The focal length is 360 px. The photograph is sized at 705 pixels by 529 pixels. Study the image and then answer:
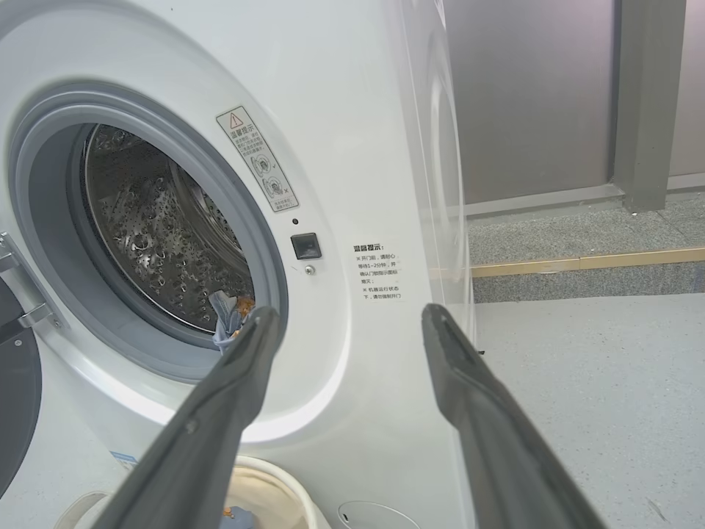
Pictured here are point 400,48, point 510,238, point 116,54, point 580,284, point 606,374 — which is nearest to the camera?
point 400,48

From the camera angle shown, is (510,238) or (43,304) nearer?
(43,304)

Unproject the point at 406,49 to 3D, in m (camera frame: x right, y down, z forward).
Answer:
(0.034, -0.137, 0.228)

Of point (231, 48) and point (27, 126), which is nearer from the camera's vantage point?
point (231, 48)

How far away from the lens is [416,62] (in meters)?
0.26

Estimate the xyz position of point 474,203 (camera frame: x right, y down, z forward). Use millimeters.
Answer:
(395, -197, 1178)

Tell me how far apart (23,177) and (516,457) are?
1.631ft

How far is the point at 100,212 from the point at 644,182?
1223mm

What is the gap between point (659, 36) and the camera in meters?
0.80

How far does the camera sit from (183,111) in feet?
0.91

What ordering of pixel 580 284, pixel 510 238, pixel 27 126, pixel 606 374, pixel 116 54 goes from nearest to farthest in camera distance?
pixel 116 54 < pixel 27 126 < pixel 606 374 < pixel 580 284 < pixel 510 238

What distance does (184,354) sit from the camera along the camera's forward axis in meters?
0.48

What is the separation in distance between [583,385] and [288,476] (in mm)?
572

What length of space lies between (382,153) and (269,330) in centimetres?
17.1

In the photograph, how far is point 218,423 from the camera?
7.0 cm

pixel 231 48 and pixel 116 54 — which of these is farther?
pixel 116 54

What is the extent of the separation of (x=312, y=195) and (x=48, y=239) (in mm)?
360

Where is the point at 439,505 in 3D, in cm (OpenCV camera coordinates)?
(9.5, 26.3, 39.1)

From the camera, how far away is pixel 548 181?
109.4 cm

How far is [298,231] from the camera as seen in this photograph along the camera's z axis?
300 mm

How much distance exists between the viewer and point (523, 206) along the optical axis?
1140 millimetres

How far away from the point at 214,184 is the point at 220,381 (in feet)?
0.83

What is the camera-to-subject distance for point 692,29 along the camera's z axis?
0.82 m
